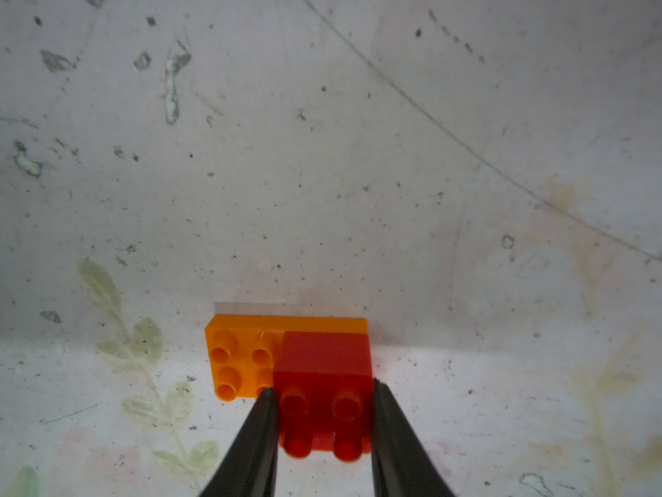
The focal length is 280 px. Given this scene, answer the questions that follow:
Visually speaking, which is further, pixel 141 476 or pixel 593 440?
pixel 141 476

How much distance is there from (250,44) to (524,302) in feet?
0.416

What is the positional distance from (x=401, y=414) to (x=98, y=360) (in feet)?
0.456

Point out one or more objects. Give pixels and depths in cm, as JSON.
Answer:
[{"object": "red brick", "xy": [321, 366], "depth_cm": 9.0}, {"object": "orange brick", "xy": [236, 358], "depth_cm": 10.9}]

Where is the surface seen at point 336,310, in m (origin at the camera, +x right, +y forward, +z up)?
(0.002, 0.112, -0.023)

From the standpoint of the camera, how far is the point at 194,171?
0.098 meters

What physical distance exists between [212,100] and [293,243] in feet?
0.174

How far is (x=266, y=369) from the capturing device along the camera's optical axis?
0.108 metres

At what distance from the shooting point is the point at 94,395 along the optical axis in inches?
5.31

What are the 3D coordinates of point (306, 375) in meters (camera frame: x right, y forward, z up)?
(-0.008, 0.087, -0.037)

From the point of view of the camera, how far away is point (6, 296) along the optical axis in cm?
12.0

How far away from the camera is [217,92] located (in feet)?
0.294

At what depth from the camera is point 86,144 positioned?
9.7 cm

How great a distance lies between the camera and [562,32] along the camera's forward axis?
0.080 metres

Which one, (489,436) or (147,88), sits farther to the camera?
(489,436)

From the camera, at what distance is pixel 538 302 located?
4.19 inches

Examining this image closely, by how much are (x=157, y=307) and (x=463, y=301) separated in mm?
125
